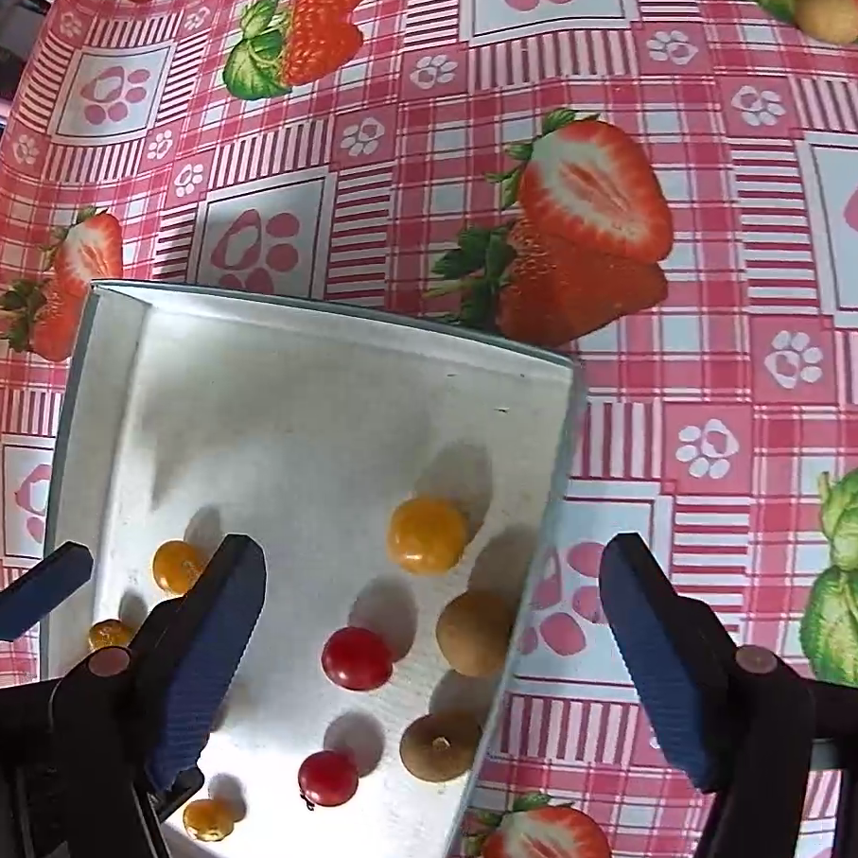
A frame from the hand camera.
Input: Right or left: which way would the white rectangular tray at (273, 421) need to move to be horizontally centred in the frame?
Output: right
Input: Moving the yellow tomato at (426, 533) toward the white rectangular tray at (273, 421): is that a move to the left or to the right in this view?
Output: left
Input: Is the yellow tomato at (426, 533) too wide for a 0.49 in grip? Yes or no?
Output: yes
